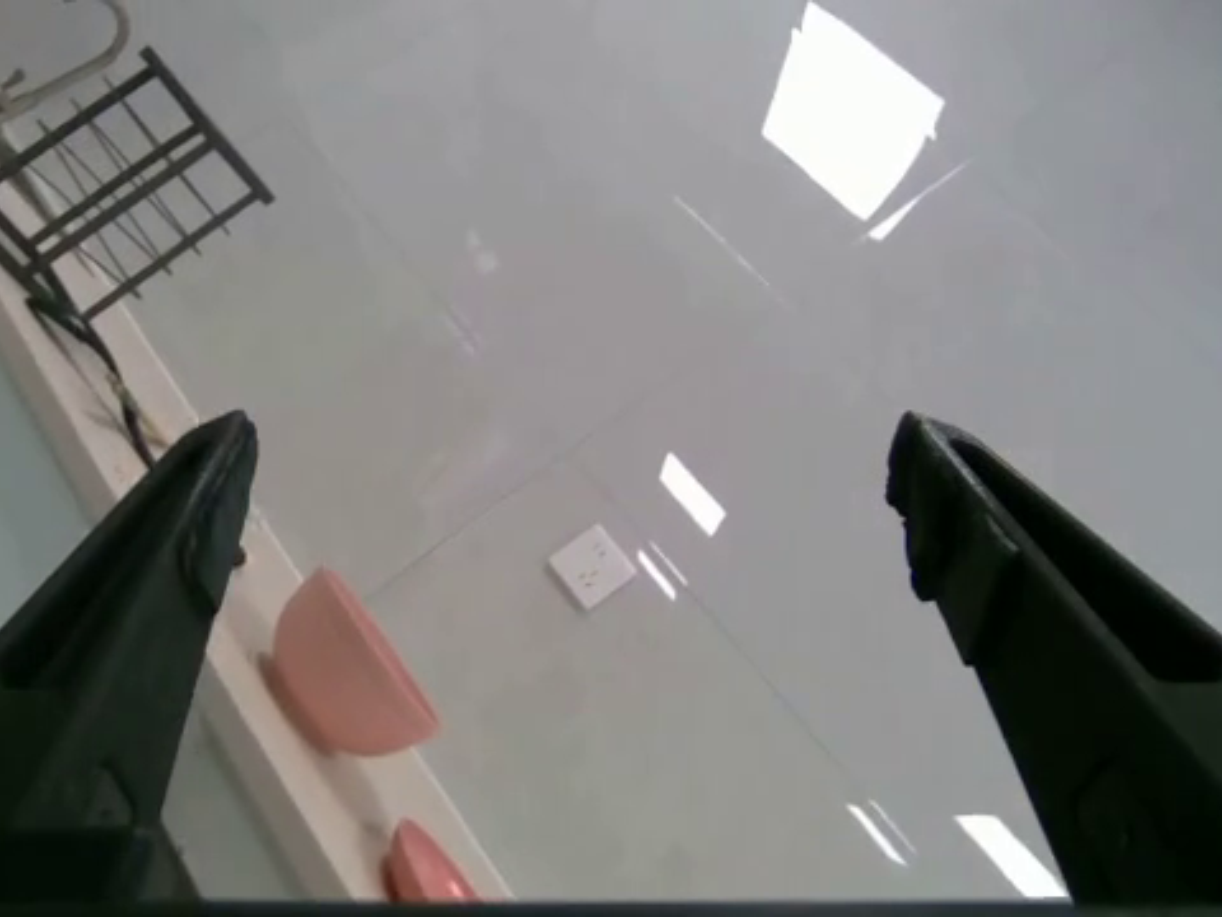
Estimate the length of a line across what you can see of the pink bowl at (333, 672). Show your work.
Actual span ≈ 12.2 cm
Edges: (288, 607), (390, 753)
Apparent span = √((390 - 288)² + (753 - 607)²) = 178 px
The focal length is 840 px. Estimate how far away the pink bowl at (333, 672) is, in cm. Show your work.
Distance from the camera = focal length · actual span / apparent span = 840 · 12.2 / 178 = 57.6 cm
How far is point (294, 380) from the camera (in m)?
1.212
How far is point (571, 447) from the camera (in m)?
1.157
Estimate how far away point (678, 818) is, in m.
0.982
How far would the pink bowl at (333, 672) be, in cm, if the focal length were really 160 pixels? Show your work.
Distance from the camera = focal length · actual span / apparent span = 160 · 12.2 / 178 = 11.0 cm
